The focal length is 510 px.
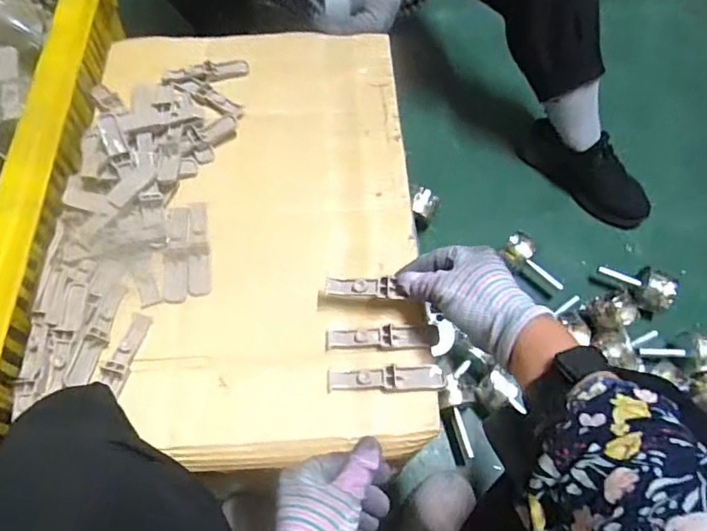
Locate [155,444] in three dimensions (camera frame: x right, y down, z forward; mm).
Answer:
(-159, 143, 409)

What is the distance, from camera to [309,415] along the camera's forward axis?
1.436 feet

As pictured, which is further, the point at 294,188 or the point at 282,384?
the point at 294,188

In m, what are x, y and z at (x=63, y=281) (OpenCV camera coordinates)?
(-0.260, 0.015, 0.457)

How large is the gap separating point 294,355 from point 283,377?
0.022 meters

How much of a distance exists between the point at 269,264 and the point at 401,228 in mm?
135

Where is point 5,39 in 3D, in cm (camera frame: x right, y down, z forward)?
(-39.1, -25.4, 57.5)

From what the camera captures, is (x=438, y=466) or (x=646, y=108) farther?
(x=646, y=108)

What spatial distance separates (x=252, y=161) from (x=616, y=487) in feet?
1.455

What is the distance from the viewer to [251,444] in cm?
42.1

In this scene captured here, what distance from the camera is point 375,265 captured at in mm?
501

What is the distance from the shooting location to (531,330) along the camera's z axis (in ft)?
1.175

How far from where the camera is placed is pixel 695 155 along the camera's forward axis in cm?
98.3

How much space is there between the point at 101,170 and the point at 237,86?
0.187 metres

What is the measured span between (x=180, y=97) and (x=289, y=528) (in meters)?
0.465

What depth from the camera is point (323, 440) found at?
42.6 cm

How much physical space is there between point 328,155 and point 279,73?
0.135 metres

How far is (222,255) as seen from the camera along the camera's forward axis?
49.8 cm

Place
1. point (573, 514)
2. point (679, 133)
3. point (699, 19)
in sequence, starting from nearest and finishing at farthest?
point (573, 514), point (679, 133), point (699, 19)

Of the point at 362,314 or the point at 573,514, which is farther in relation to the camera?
the point at 362,314

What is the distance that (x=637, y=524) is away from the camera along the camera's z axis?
0.266 m

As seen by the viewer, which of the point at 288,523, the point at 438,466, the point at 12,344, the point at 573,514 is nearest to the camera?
the point at 573,514

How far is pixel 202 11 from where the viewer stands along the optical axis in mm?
818
